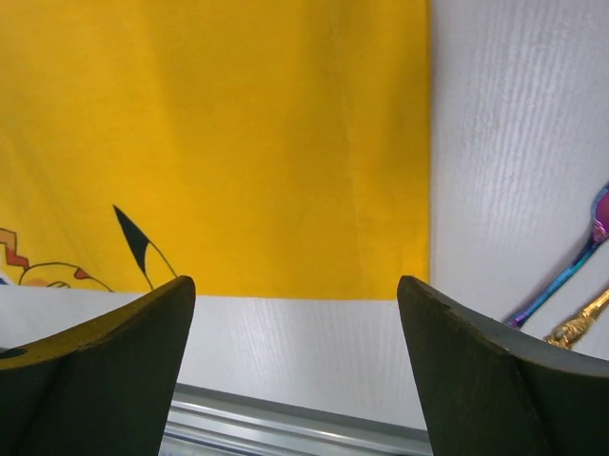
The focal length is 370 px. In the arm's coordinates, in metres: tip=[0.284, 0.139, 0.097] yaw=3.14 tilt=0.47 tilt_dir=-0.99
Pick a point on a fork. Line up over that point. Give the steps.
Fork: pixel (570, 271)
Where the gripper would land: (335, 201)
Error right in the picture ≈ 0.135 m
Error up in the picture ≈ -0.027 m
Picture right, in the arm's axes = (cos(yaw), sin(yaw)) = (cos(3.14), sin(3.14)) = (-1.000, 0.002)
Picture up, in the arm's axes = (-sin(yaw), cos(yaw)) = (-0.002, -1.000)
Move = error right × picture right + error up × picture up = 0.135 × (-1.000, 0.002) + (-0.027) × (-0.002, -1.000) = (-0.135, 0.027) m
Target = tip + move = (0.284, 0.139) + (-0.135, 0.027) = (0.149, 0.166) m
Distance to move = √((-0.135)² + 0.027²) = 0.138 m
Lined up to begin with (within 0.02 m)? 0.138 ≥ 0.02, so no
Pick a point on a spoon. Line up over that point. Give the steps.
Spoon: pixel (579, 324)
Where the gripper would land: (335, 201)
Error right in the picture ≈ 0.151 m
Error up in the picture ≈ -0.064 m
Picture right, in the arm's axes = (cos(yaw), sin(yaw)) = (cos(3.14), sin(3.14)) = (-1.000, 0.002)
Picture up, in the arm's axes = (-sin(yaw), cos(yaw)) = (-0.002, -1.000)
Move = error right × picture right + error up × picture up = 0.151 × (-1.000, 0.002) + (-0.064) × (-0.002, -1.000) = (-0.151, 0.064) m
Target = tip + move = (0.284, 0.139) + (-0.151, 0.064) = (0.133, 0.203) m
Distance to move = √((-0.151)² + 0.064²) = 0.164 m
Lined up to begin with (within 0.02 m)? 0.164 ≥ 0.02, so no
